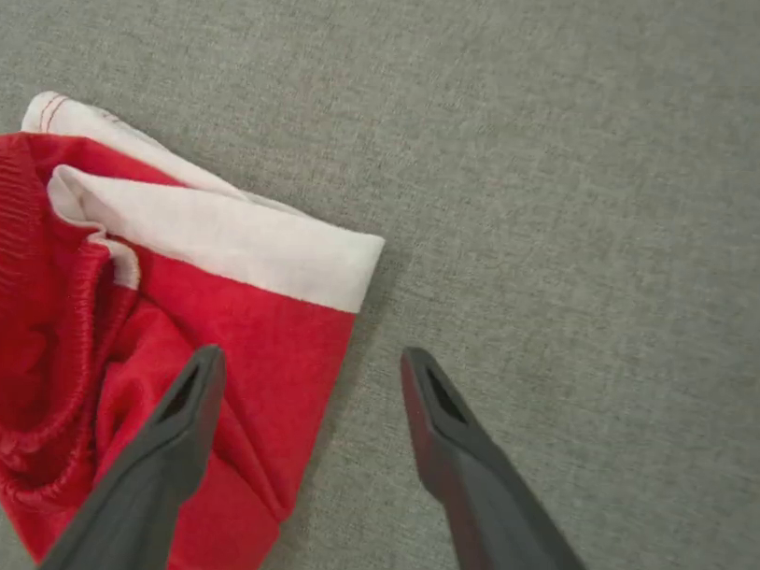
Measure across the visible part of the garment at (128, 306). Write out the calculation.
Actual span ≈ 15.1 cm
Edge pixels: (22, 538), (193, 166)
Apparent span = √((193 − 22)² + (538 − 166)²) = 409 px
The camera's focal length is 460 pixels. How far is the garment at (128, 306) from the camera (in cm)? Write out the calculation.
Depth = focal length × actual span ÷ apparent span = 460 × 15.1 ÷ 409 = 17.0 cm
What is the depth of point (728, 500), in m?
0.145
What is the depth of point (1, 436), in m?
0.137
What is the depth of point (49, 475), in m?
0.150
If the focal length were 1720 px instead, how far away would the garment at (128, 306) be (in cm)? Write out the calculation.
Depth = focal length × actual span ÷ apparent span = 1720 × 15.1 ÷ 409 = 63.5 cm
